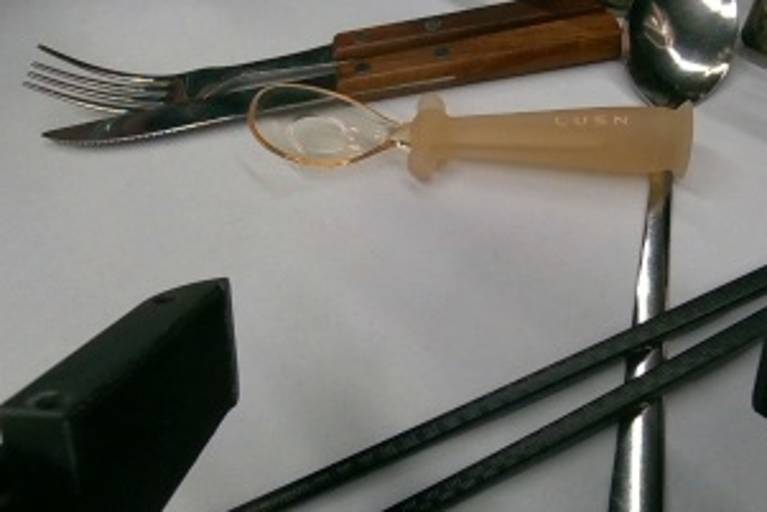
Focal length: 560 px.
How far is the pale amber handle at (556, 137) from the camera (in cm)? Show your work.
Physical size ≈ 7.7 cm
Opposite edges: (411, 137), (691, 137)
Apparent size = 691 − 411 = 280 px
Depth = focal length × physical size ÷ apparent size = 560 × 7.7 ÷ 280 = 15.4 cm
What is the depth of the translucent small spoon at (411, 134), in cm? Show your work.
Physical size ≈ 13.8 cm
Opposite edges: (250, 126), (690, 149)
Apparent size = √((690 − 250)² + (149 − 126)²) = 441 px
Depth = focal length × physical size ÷ apparent size = 560 × 13.8 ÷ 441 = 17.5 cm
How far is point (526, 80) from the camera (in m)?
0.188
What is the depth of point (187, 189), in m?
0.175
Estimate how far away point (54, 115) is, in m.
0.208
